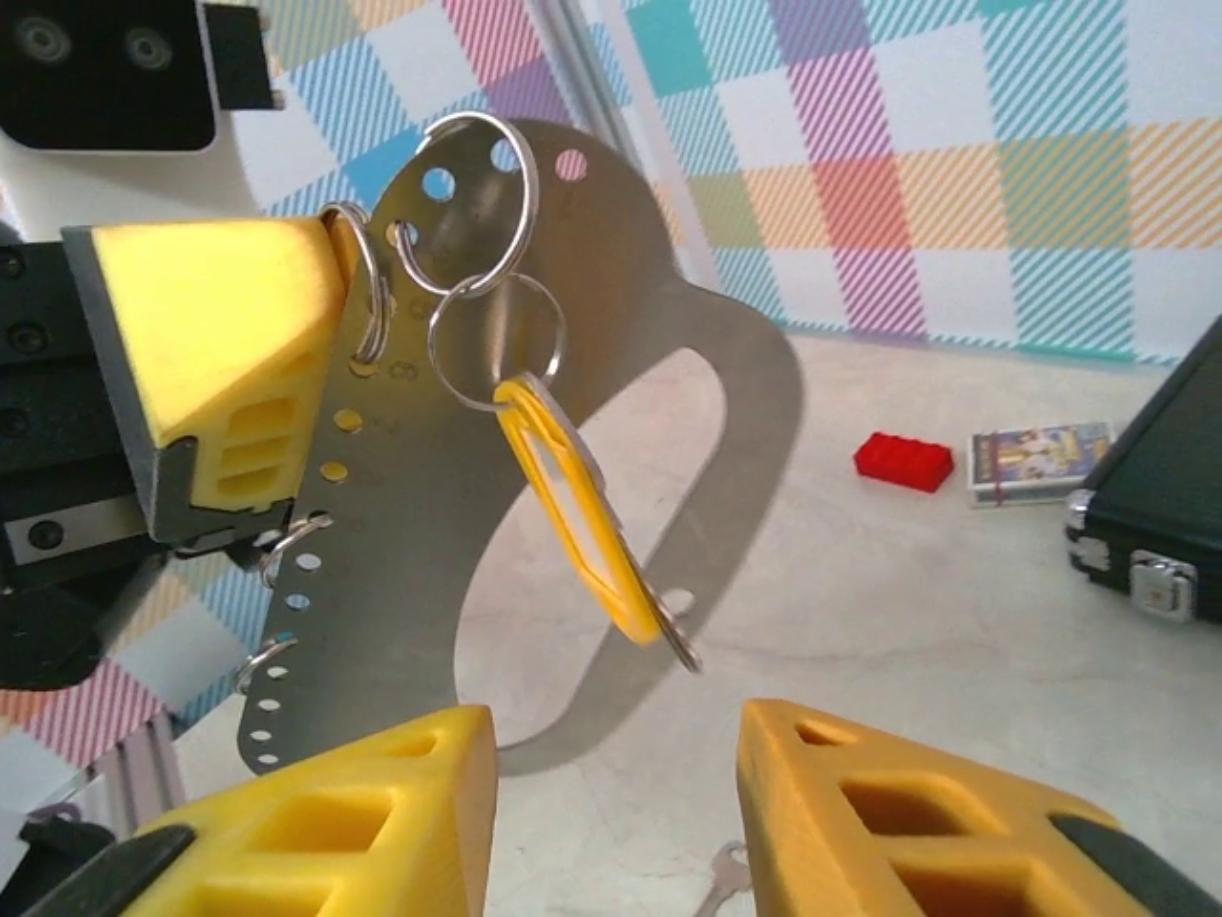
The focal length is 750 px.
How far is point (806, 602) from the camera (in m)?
0.51
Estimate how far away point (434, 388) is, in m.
0.11
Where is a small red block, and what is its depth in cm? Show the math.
Position in the image: (902, 461)
Edges: (857, 449), (951, 473)
Size in the image = sqrt((951 - 857)^2 + (473 - 449)^2) = 97 px
Real size ≈ 6.8 cm
Depth = focal length * real size / size in the image = 750 * 6.8 / 97 = 52.6 cm
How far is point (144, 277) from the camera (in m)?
0.11
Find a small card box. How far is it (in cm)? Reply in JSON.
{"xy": [1041, 455], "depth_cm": 49.5}
